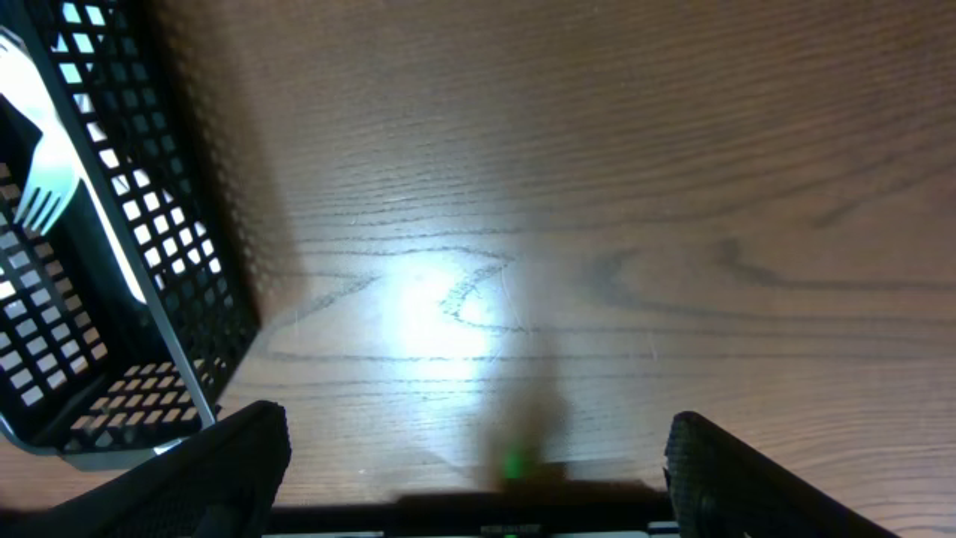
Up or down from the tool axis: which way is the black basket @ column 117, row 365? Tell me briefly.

Move down.

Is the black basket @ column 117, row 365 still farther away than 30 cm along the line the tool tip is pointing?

Nope.

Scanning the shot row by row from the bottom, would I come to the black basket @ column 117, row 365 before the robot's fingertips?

Nope.

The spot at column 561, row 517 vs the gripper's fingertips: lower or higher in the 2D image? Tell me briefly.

The spot at column 561, row 517 is lower in the 2D image.

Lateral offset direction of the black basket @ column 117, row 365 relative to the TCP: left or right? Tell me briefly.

Pretty sure it's left.

